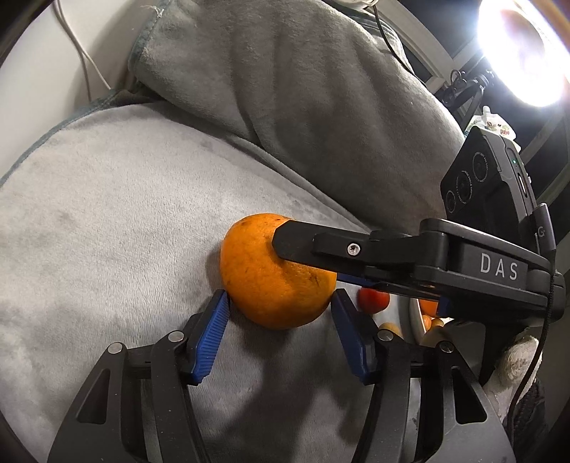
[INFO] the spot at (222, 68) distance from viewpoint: 167 millimetres
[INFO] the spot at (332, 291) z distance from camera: 118 millimetres
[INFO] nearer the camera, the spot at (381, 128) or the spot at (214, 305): The spot at (214, 305)
